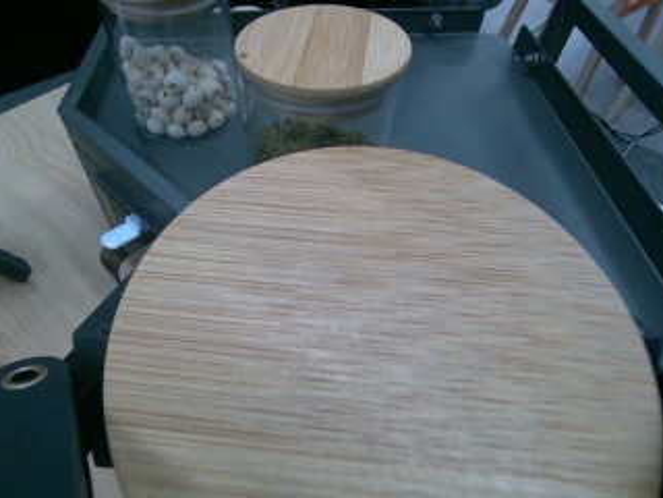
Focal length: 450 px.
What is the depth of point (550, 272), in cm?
7.1
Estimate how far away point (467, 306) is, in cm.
6.8
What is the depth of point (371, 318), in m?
0.07
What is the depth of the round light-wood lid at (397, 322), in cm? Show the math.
Physical size: about 7.8 cm
Endpoints: (114, 322), (632, 322)
Size in the image = 632 - 114 = 518 px
Distance = focal length * physical size / size in the image = 450 * 7.8 / 518 = 6.8 cm
